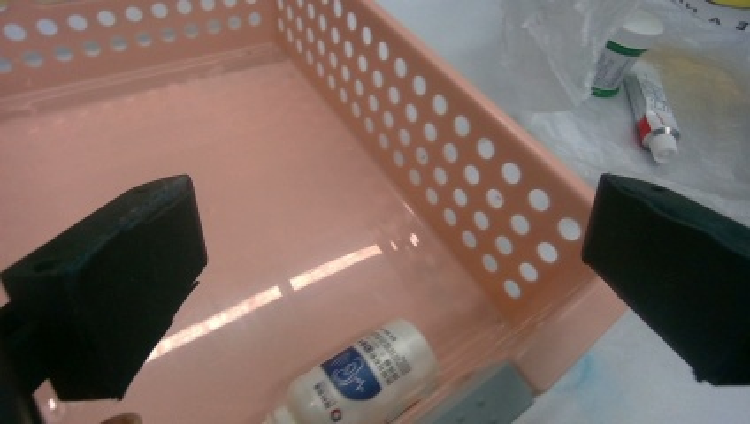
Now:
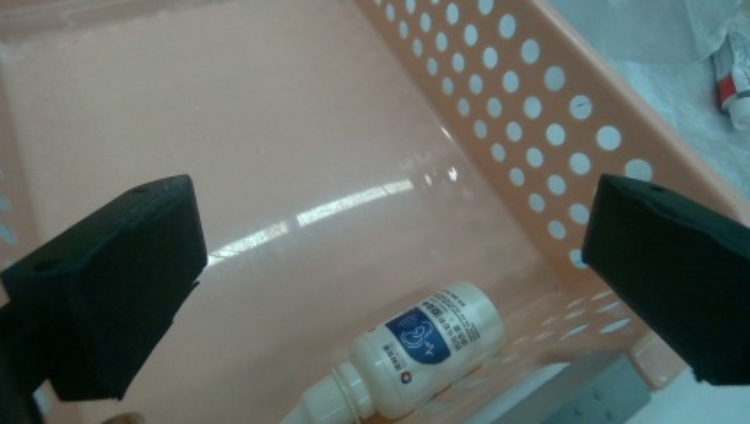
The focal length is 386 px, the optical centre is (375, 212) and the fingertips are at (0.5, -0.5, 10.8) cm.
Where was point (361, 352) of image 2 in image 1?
[295, 395]
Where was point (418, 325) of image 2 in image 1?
[349, 363]
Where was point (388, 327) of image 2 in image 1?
[321, 367]
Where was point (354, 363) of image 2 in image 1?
[289, 407]
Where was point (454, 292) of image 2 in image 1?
[387, 328]
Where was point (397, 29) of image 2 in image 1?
[350, 109]
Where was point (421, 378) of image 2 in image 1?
[352, 415]
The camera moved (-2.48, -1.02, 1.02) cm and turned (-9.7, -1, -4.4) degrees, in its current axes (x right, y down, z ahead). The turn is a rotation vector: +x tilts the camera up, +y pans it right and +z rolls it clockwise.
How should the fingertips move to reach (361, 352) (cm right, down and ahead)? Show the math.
Match in image 1: (295, 395)
Lens distortion: small
With the camera's turn undone = (295, 395) rotated by (9.7, 1, 4.4) degrees = (296, 314)
Disparity in x = 296 - 361 = -65 px
Pixels from centre = 296 - 375 = -79 px
Depth = (focal length * move right - pixels from centre * move ahead) / disparity = (386 * (-2.48) - (-79) * 1.02) / (-65) = (-957.28 - (-80.58)) / (-65) = -876.7 / (-65) = 13.5 cm
Right of the camera = (x - centre x) * depth / focal length = (361 - 375) * 13.5 / 386 = -0.5 cm
Down from the camera = (y - centre y) * depth / focal length = (352 - 212) * 13.5 / 386 = 4.9 cm
Offset = (right, down, depth) - fingertips = (-0.5, 4.9, 13.5) - (0.5, -0.5, 10.8) = (-1.0, 5.4, 2.7) cm
Would closing now pinch that exact spot? no
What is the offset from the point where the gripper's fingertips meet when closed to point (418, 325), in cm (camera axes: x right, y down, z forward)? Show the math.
Match in image 1: (349, 363)
Lens distortion: small
With the camera's turn undone = (349, 363) rotated by (9.7, 1, 4.4) degrees = (348, 290)
Disparity in x = 348 - 418 = -70 px
Pixels from centre = 348 - 375 = -27 px
Depth = (focal length * move right - pixels from centre * move ahead) / disparity = (386 * (-2.48) - (-27) * 1.02) / (-70) = (-957.28 - (-27.54)) / (-70) = -929.74 / (-70) = 13.3 cm
Right of the camera = (x - centre x) * depth / focal length = (418 - 375) * 13.3 / 386 = 1.5 cm
Down from the camera = (y - centre y) * depth / focal length = (325 - 212) * 13.3 / 386 = 3.9 cm
Offset = (right, down, depth) - fingertips = (1.5, 3.9, 13.3) - (0.5, -0.5, 10.8) = (1.0, 4.4, 2.5) cm
Would closing now pinch that exact spot? no
